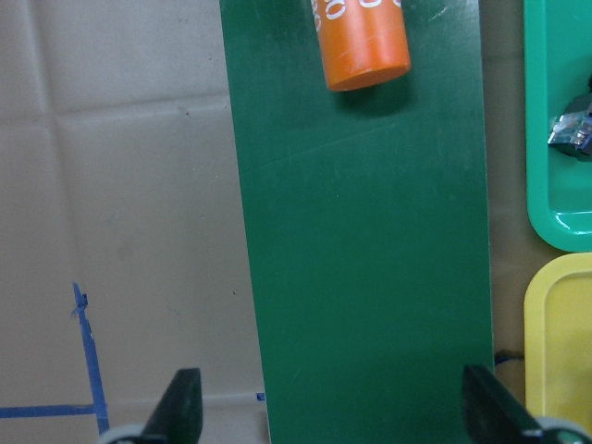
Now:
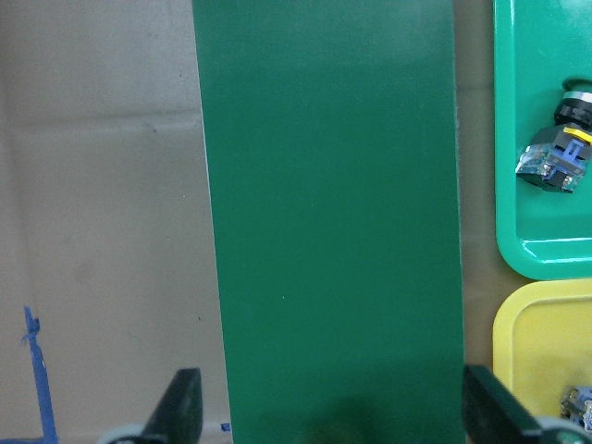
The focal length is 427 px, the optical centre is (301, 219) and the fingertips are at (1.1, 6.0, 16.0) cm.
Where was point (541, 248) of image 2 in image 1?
[575, 220]
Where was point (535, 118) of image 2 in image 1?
[569, 87]
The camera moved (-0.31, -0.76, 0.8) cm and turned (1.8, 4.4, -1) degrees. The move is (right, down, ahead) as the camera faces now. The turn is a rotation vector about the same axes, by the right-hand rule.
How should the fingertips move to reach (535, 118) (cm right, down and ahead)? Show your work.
Same point in image 1: (569, 87)
Lens distortion: small, but the point shifts too little to triangulate reliably
Depth ≈ 32.2 cm
Right of the camera = (x − centre x) × depth ÷ focal length = (535 − 301) × 32.2 ÷ 427 = 17.6 cm
Down from the camera = (y − centre y) × depth ÷ focal length = (118 − 219) × 32.2 ÷ 427 = -7.6 cm
Offset = (right, down, depth) − fingertips = (17.6, -7.6, 32.2) − (1.1, 6.0, 16.0) = (16.5, -13.6, 16.2) cm
If I closed now, would that point be between the fingertips? no
